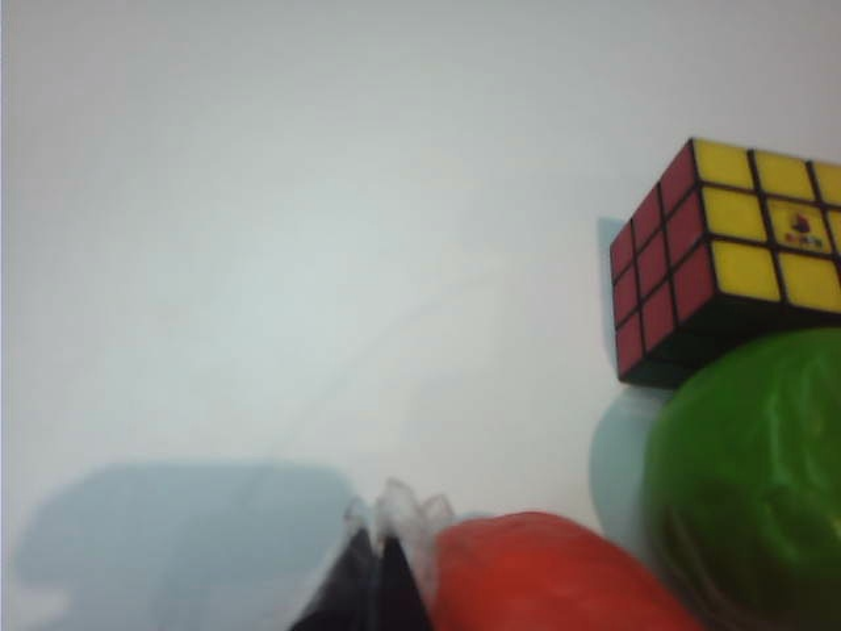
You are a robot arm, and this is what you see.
Query: Is the cube at [726, 259] left or right of the gripper, and by how much, in inches?
Result: 3.4 inches right
Query: How much reach is still needed along the approach axis to get level with the cube at [726, 259], in inches?
Result: 3.2 inches
